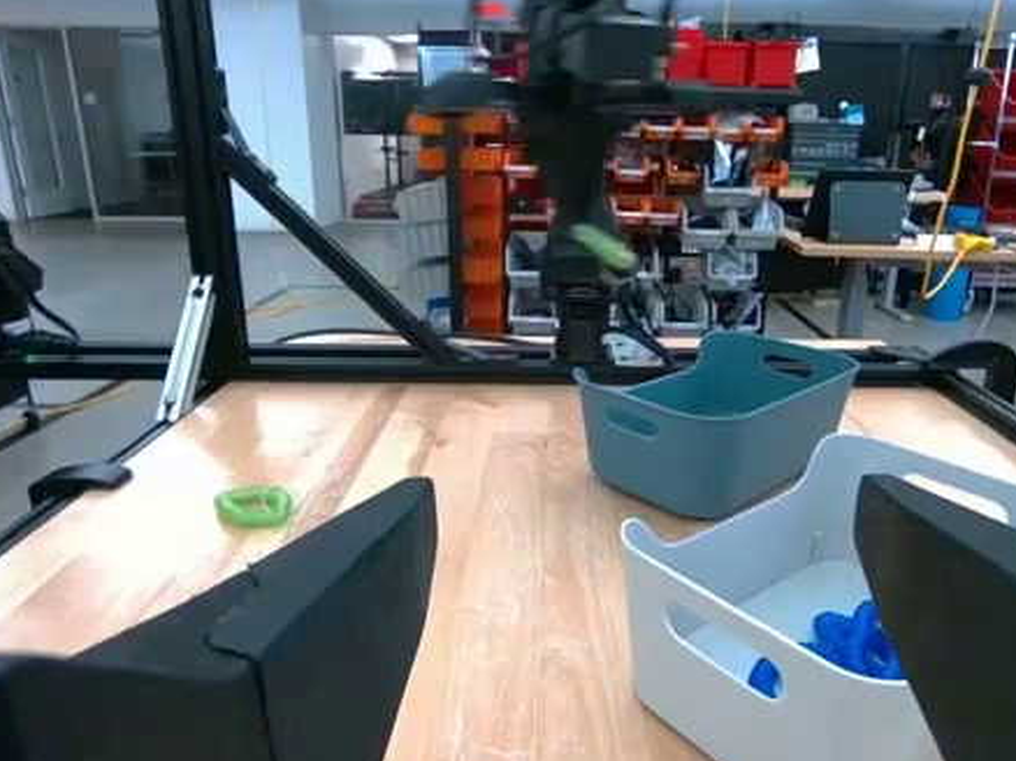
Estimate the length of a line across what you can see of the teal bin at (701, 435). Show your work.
Actual size ≈ 19.2 cm
Opposite edges: (590, 460), (847, 390)
Apparent size = √((847 − 590)² + (460 − 390)²) = 266 px
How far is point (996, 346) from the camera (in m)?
0.745
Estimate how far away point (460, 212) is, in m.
2.693
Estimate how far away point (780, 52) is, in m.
2.108
